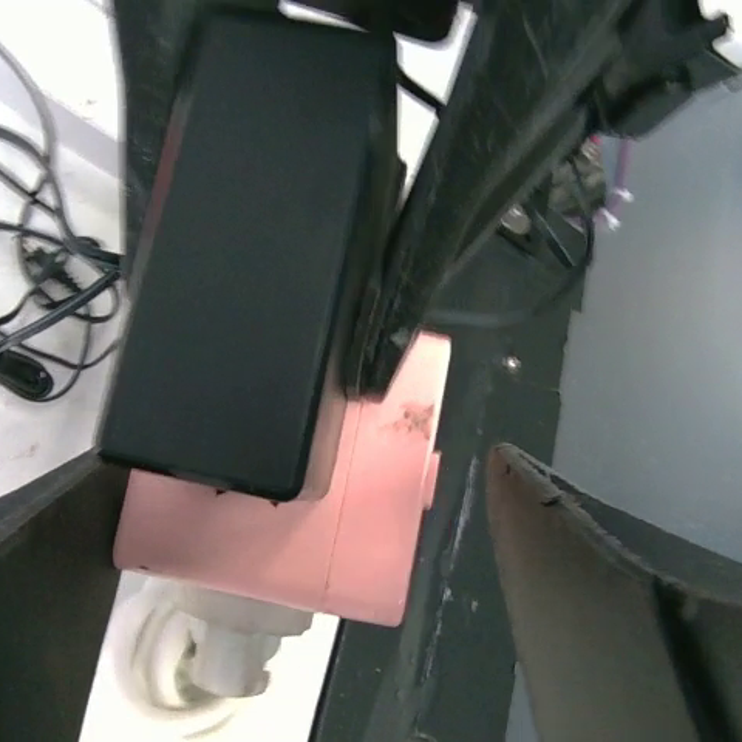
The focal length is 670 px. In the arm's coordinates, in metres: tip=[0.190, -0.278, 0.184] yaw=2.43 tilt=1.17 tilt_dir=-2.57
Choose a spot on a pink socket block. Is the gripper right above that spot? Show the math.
Pink socket block: at (311, 555)
Going straight down, the gripper lands at: (310, 455)
Offset right in the picture ≈ -0.009 m
Offset up in the picture ≈ -0.021 m
Picture right, in the arm's axes = (cos(yaw), sin(yaw)) = (cos(2.43), sin(2.43)) = (-0.757, 0.653)
Picture up, in the arm's axes = (-sin(yaw), cos(yaw)) = (-0.653, -0.757)
Move = offset right × picture right + offset up × picture up = -0.009 × (-0.757, 0.653) + (-0.021) × (-0.653, -0.757) = (0.021, 0.010) m
Target = tip + move = (0.190, -0.278) + (0.021, 0.010) = (0.211, -0.268) m
Length of the move = √(0.021² + 0.010²) = 0.023 m
Lined up (within 0.02 m)? 0.023 ≥ 0.02, so no
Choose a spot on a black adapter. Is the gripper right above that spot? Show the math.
Black adapter: at (271, 212)
Going straight down, the gripper lands at: (310, 455)
Offset right in the picture ≈ -0.035 m
Offset up in the picture ≈ 0.030 m
Picture right, in the arm's axes = (cos(yaw), sin(yaw)) = (cos(2.43), sin(2.43)) = (-0.757, 0.653)
Picture up, in the arm's axes = (-sin(yaw), cos(yaw)) = (-0.653, -0.757)
Move = offset right × picture right + offset up × picture up = -0.035 × (-0.757, 0.653) + 0.030 × (-0.653, -0.757) = (0.007, -0.046) m
Target = tip + move = (0.190, -0.278) + (0.007, -0.046) = (0.197, -0.324) m
Length of the move = √(0.007² + (-0.046)²) = 0.047 m
Lined up (within 0.02 m)? 0.047 ≥ 0.02, so no
